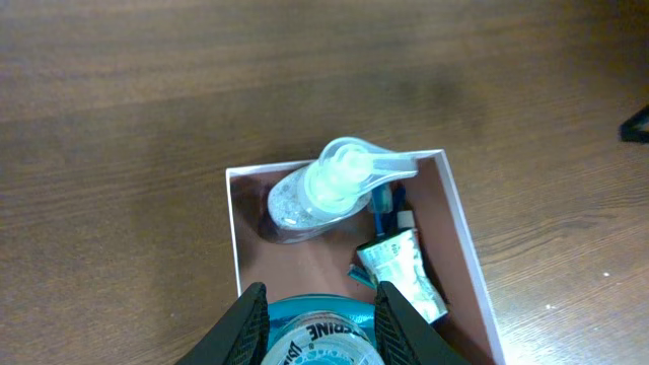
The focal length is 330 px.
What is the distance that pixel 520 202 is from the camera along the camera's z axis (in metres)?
0.42

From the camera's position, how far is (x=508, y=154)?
0.44 metres

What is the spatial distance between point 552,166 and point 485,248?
0.17 metres

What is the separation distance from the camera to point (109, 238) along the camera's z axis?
294mm

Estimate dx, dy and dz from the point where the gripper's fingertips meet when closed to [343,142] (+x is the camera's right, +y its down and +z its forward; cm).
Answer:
(1.1, -5.8, 9.7)

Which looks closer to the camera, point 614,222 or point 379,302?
point 379,302

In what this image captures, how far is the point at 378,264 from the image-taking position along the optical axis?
296 millimetres

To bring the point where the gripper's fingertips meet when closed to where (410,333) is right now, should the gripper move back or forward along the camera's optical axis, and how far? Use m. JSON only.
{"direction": "back", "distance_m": 0.030}

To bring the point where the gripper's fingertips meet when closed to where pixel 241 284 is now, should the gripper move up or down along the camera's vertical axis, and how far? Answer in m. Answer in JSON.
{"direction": "down", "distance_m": 0.061}

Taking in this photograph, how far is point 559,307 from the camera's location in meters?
0.39

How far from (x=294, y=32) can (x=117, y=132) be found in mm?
239

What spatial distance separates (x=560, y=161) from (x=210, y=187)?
46.7 cm

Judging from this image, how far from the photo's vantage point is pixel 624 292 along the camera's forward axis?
0.41 meters

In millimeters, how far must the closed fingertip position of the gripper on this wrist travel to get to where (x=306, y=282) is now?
238

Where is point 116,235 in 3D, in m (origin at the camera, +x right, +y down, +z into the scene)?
(-0.190, 0.047, 0.296)

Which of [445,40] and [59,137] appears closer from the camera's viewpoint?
[59,137]

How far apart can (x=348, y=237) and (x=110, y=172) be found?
24.2 cm

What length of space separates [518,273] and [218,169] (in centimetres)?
36.3

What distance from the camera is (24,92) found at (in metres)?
0.32

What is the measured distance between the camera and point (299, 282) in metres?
0.32

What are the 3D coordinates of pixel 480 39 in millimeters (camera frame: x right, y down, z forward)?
(239, -223, 503)

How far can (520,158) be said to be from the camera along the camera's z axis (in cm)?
44.4

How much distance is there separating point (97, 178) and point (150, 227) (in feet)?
0.23

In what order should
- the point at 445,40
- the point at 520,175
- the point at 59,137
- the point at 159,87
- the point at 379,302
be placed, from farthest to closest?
the point at 445,40
the point at 520,175
the point at 159,87
the point at 59,137
the point at 379,302

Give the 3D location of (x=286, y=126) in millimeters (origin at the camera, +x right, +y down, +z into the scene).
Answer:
(-44, -65, 373)

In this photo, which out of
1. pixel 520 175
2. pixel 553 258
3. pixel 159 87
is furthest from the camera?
pixel 520 175

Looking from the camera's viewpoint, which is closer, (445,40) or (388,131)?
(388,131)
